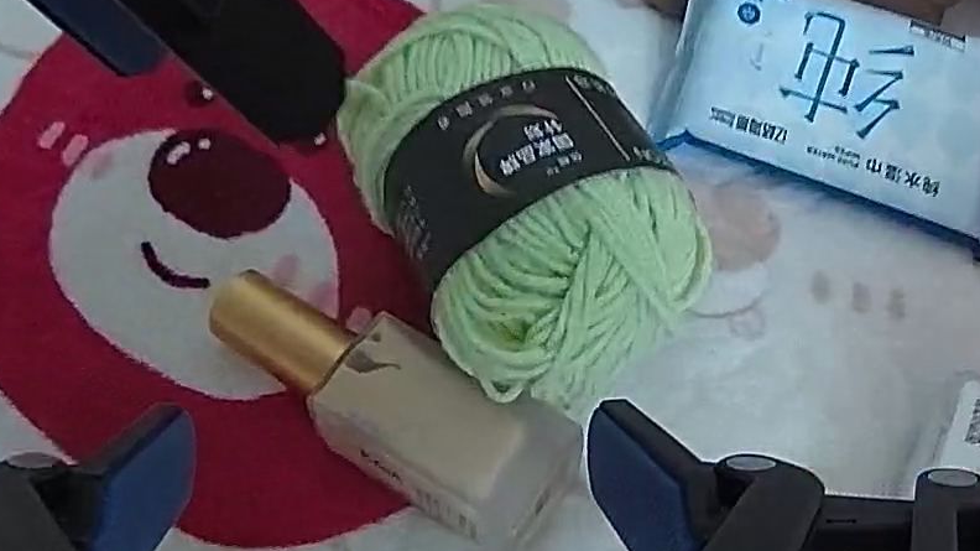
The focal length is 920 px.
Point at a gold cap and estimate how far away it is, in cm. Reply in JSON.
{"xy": [271, 327], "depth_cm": 25.6}
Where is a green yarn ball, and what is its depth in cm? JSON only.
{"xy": [594, 271], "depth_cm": 20.7}
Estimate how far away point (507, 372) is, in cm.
21.3
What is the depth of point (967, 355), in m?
0.240
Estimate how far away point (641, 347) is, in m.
0.222
